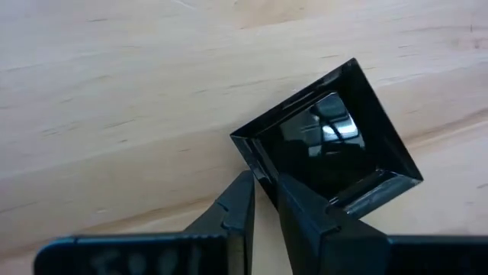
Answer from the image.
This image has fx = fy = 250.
What's the grasp width for the glossy black mini plate seen at (324, 140)? -> Around 6.0 cm, I'd say.
